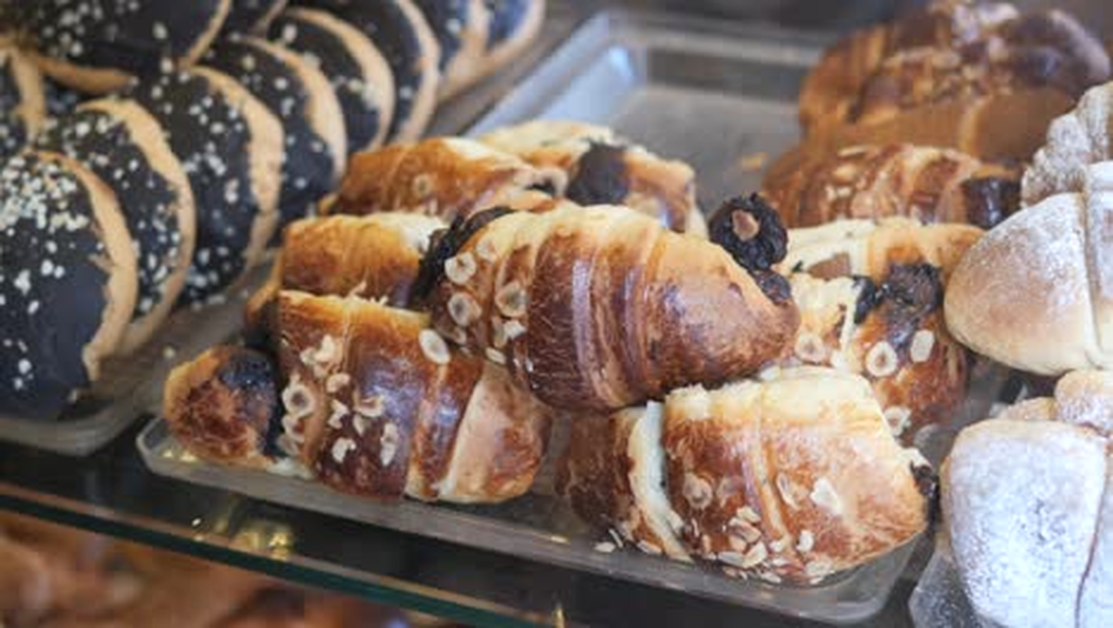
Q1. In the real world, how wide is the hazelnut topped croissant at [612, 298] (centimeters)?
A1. ~6.3 cm.

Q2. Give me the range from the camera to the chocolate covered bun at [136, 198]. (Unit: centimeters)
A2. ~91.9 cm.

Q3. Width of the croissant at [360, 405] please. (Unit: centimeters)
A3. ~6.3 cm.

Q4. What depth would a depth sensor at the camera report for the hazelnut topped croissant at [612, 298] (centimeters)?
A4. ~72.2 cm.

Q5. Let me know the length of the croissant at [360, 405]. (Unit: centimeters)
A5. ~12.7 cm.

